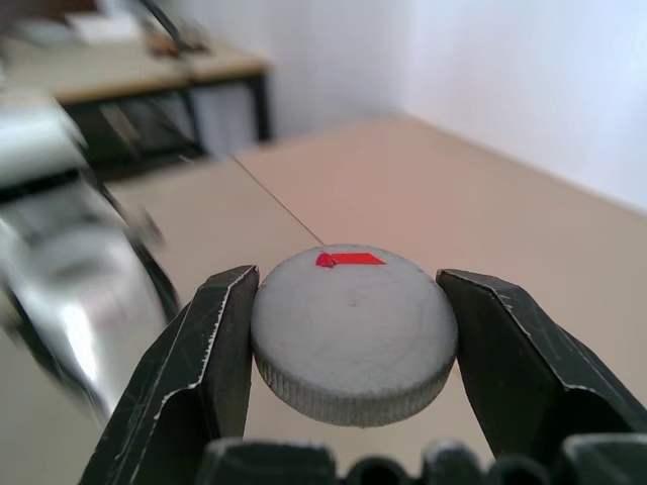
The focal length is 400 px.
Prompt: I need the width of the lid at pixel (354,329).
Response: 43 millimetres

